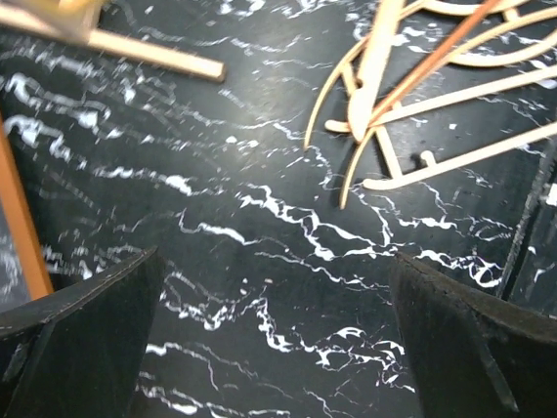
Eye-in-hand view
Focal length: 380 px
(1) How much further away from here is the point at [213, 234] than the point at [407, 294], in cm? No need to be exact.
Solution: 26 cm.
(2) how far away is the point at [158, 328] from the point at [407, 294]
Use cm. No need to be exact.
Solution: 34 cm.
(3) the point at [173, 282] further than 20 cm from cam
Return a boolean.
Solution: True
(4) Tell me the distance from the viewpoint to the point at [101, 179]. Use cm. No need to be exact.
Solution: 39 cm.
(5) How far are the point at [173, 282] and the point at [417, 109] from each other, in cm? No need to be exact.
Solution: 29 cm.
